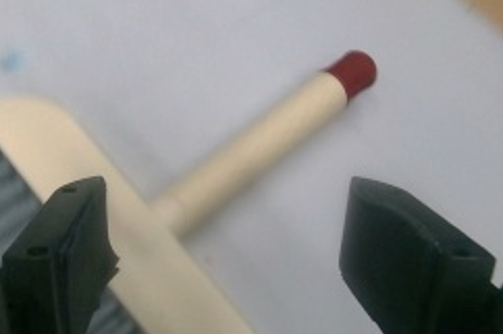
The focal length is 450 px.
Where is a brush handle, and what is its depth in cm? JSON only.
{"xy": [192, 200], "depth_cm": 19.8}
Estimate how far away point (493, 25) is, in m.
0.305
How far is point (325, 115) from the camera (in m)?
0.235
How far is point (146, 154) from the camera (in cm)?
20.8
